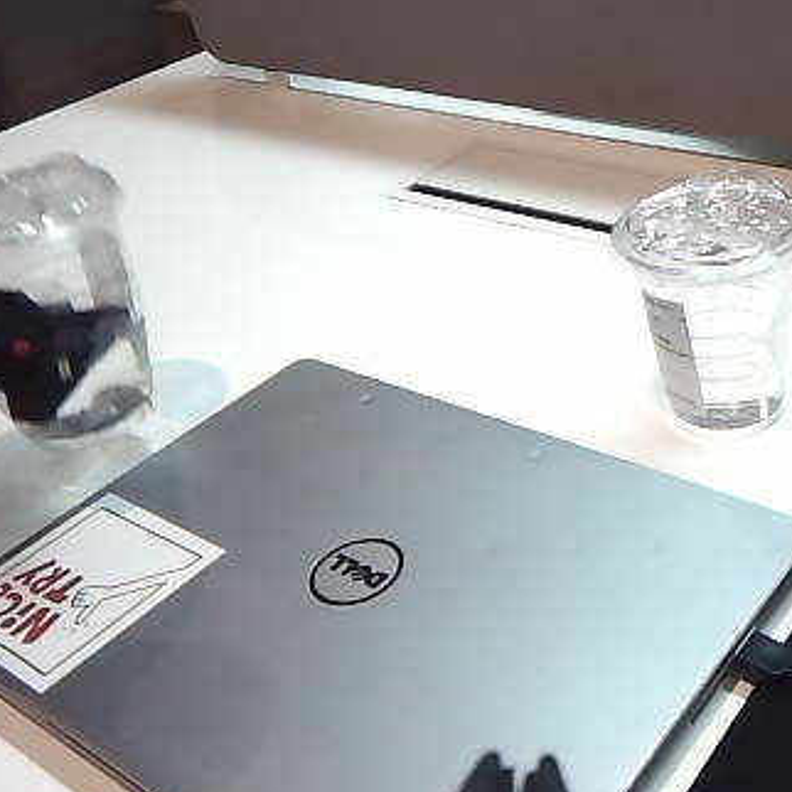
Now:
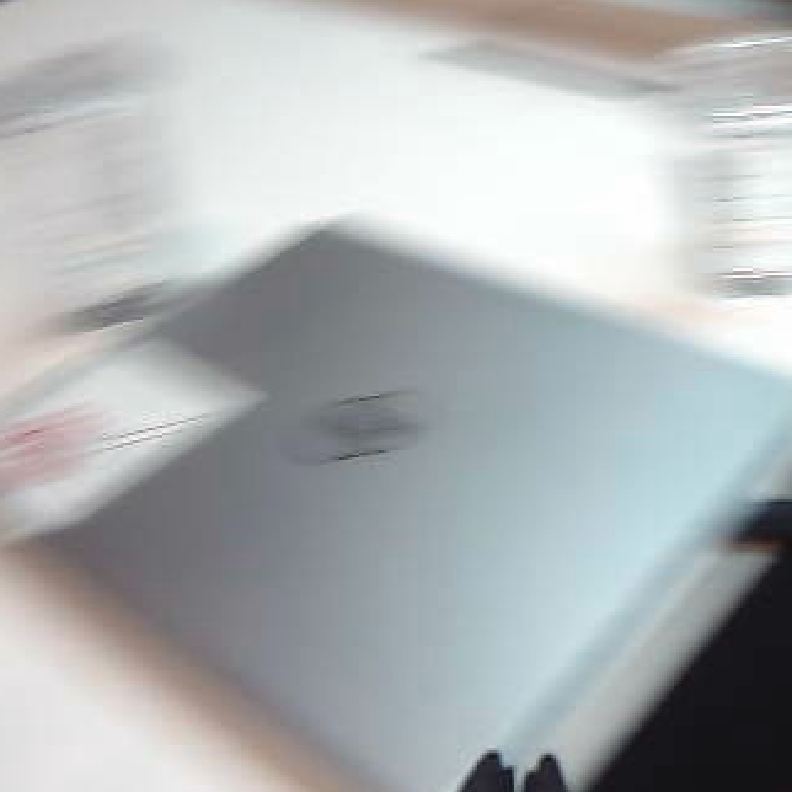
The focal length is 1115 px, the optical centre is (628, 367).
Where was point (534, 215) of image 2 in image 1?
[509, 351]
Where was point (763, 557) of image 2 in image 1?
[738, 698]
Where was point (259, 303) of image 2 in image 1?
[242, 446]
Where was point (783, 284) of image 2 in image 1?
[752, 417]
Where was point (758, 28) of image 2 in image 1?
[716, 172]
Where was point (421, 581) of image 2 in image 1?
[412, 727]
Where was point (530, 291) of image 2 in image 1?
[509, 429]
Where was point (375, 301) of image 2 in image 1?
[357, 441]
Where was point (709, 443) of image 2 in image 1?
[689, 578]
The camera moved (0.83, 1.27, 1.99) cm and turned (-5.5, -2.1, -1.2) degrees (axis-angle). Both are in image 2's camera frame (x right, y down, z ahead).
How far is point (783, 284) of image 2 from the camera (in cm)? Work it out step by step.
In image 1: (752, 417)
Lens distortion: small
Corrected for the turn = (752, 417) rotated by (5.5, 2.1, 1.2) degrees = (794, 313)
Parallax in y = 313 - 284 = 29 px
Pixels from centre = 313 - 367 = -54 px
Depth = (focal length * move down - pixels from centre * move ahead) / parallax = (1115 * 1.27 - (-54) * 1.99) / 29 = (1416.05 - (-107.46)) / 29 = 1523.51 / 29 = 52.5 cm
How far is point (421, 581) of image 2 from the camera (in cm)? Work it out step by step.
In image 1: (412, 727)
Lens distortion: small
Corrected for the turn = (412, 727) rotated by (5.5, 2.1, 1.2) degrees = (453, 606)
Parallax in x = 453 - 421 = 32 px
Pixels from centre = 453 - 628 = -175 px
Depth = (focal length * move right - pixels from centre * move ahead) / parallax = (1115 * 0.83 - (-175) * 1.99) / 32 = (925.45 - (-348.25)) / 32 = 1273.7 / 32 = 39.8 cm
